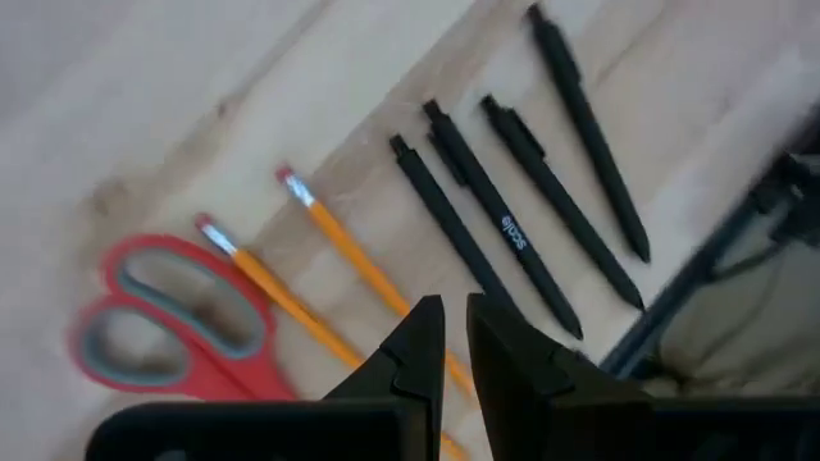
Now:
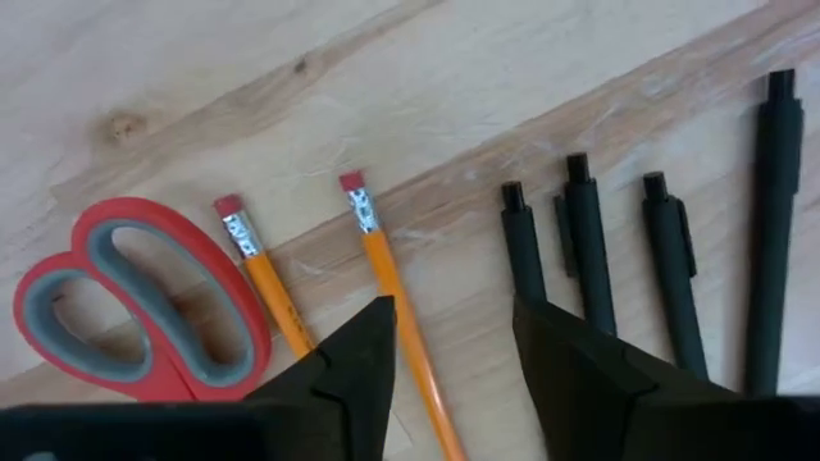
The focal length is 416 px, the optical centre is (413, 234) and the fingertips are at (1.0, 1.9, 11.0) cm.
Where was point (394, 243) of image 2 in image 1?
[332, 209]
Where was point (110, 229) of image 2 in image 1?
[128, 263]
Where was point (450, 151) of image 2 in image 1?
[345, 130]
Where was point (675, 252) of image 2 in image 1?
[525, 145]
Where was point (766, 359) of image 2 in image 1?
[619, 192]
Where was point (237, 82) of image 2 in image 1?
[180, 136]
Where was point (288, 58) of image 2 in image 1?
[207, 109]
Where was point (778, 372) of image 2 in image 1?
[631, 199]
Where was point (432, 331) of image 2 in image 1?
[385, 263]
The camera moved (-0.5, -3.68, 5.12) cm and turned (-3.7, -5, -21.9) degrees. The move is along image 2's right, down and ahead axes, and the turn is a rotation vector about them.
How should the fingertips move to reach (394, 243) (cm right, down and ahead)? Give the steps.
Same point in image 1: (332, 209)
Lens distortion: small
Without the rotation = (332, 209) rotated by (3.7, 5, 21.9) degrees = (388, 161)
Parallax in y = 161 − 243 = -82 px
Pixels from centre = 161 − 234 = -73 px
Depth = (focal length × move down − pixels from centre × move ahead) ÷ parallax = (416 × (-3.68) − (-73) × 5.12) ÷ (-82) = (-1530.88 − (-373.76)) ÷ (-82) = -1157.12 ÷ (-82) = 14.1 cm
Right of the camera = (x − centre x) × depth ÷ focal length = (394 − 413) × 14.1 ÷ 416 = -0.6 cm
Down from the camera = (y − centre y) × depth ÷ focal length = (243 − 234) × 14.1 ÷ 416 = 0.3 cm
From the fingertips = (right, down, depth) − fingertips = (-0.6, 0.3, 14.1) − (1.0, 1.9, 11.0) = (-1.6, -1.6, 3.1) cm
If I closed now, would that point be between the fingertips? no
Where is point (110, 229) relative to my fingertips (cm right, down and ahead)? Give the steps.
Same point in image 1: (128, 263)
Lens distortion: small
Without the rotation = (128, 263) rotated by (3.7, 5, 21.9) degrees = (190, 139)
Parallax in y = 139 − 229 = -90 px
Pixels from centre = 139 − 234 = -95 px
Depth = (focal length × move down − pixels from centre × move ahead) ÷ parallax = (416 × (-3.68) − (-95) × 5.12) ÷ (-90) = (-1530.88 − (-486.4)) ÷ (-90) = -1044.48 ÷ (-90) = 11.6 cm
Right of the camera = (x − centre x) × depth ÷ focal length = (110 − 413) × 11.6 ÷ 416 = -8.4 cm
Down from the camera = (y − centre y) × depth ÷ focal length = (229 − 234) × 11.6 ÷ 416 = -0.1 cm
From the fingertips = (right, down, depth) − fingertips = (-8.4, -0.1, 11.6) − (1.0, 1.9, 11.0) = (-9.4, -2.0, 0.6) cm
If I closed now, would that point be between the fingertips? no
